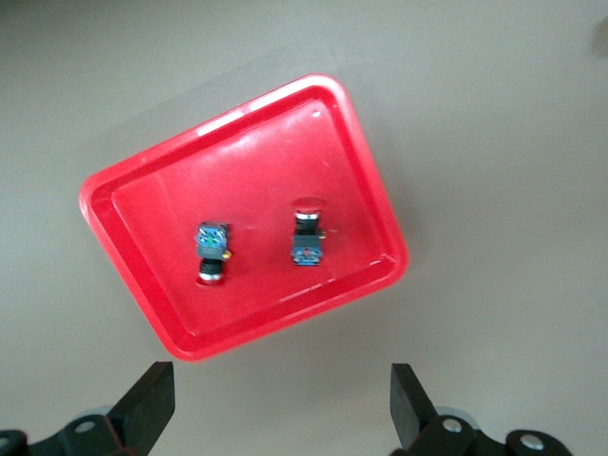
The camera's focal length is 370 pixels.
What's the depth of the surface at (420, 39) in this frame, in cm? 41.2 cm
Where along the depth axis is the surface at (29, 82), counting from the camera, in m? 0.417 m
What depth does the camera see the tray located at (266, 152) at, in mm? 440 mm
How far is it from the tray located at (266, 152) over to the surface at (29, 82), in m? 0.279 m
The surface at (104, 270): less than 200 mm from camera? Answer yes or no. No
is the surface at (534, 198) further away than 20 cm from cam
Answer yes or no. Yes
